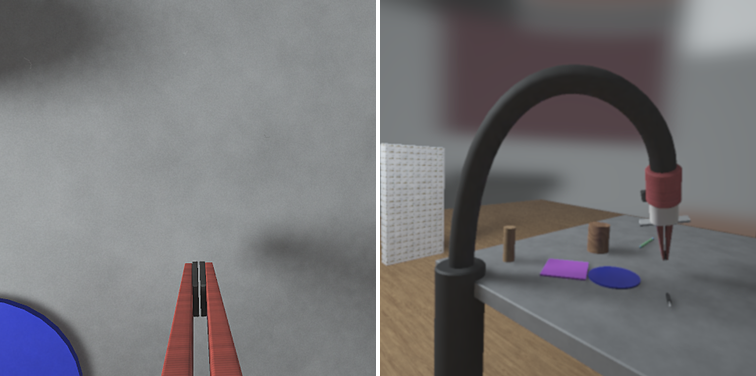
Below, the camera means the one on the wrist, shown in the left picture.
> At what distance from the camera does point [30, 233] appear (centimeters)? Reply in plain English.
The range from the camera to point [30, 233] is 13.6cm.
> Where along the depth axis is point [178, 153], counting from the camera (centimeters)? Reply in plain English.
In camera coordinates, point [178, 153] has a depth of 14.7cm.
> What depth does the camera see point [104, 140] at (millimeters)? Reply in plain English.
The z-distance from the camera to point [104, 140] is 141mm.
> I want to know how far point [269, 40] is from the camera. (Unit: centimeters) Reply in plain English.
From the viewpoint of this photo, point [269, 40] is 15.5cm away.
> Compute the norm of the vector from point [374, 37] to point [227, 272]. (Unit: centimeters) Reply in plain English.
Between point [374, 37] and point [227, 272], the distance is 17.1cm.
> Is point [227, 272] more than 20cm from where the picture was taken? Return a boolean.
false
